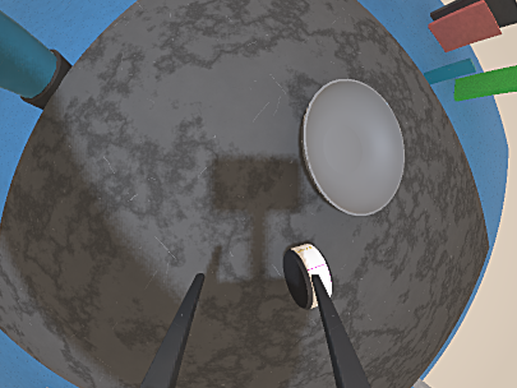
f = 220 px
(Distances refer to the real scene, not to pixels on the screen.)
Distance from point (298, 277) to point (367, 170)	20.9 centimetres
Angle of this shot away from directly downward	16 deg
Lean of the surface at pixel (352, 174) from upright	85 deg
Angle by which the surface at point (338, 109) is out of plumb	60 deg
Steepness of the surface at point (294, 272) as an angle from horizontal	90 deg
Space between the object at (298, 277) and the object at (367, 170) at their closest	5.7 centimetres
